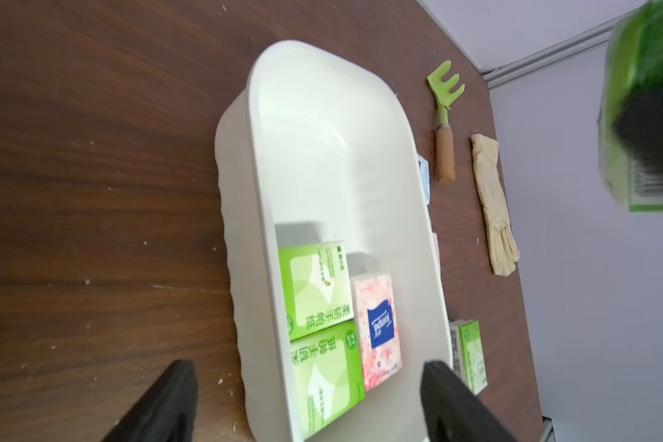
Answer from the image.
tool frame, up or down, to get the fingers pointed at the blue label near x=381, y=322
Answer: For pointing at the blue label near x=381, y=322, the required vertical shift in the tool frame is down.
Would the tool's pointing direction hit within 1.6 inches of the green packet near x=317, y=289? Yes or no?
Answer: No.
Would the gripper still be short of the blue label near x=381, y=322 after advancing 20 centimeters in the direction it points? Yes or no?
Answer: No.
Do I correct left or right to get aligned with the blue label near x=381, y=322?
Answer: Pretty sure it's right.
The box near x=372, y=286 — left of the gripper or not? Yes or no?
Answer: No.
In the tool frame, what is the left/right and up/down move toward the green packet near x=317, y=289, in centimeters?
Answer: It's 0.1 centimeters right and 5.8 centimeters down in the gripper's frame.
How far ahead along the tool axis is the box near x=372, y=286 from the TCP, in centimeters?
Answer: 11.9 centimeters in the pointing direction.
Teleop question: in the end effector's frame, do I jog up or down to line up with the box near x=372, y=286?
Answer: In the gripper's frame, the vertical direction toward the box near x=372, y=286 is down.
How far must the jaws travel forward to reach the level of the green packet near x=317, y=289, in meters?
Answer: 0.088 meters more.
